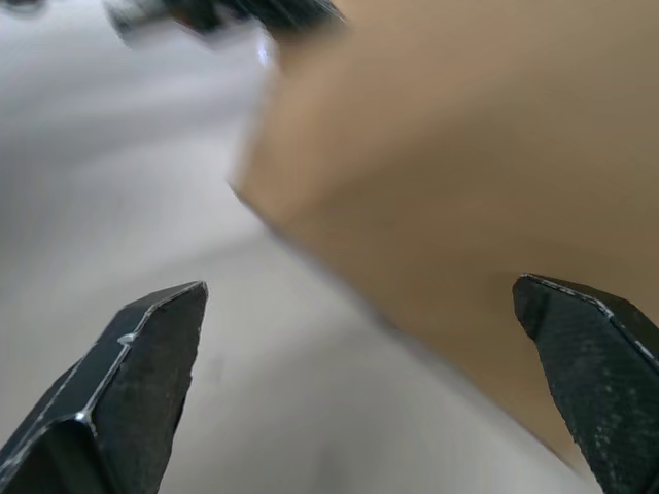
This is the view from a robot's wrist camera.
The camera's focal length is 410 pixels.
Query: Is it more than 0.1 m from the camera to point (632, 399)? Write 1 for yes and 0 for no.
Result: 0
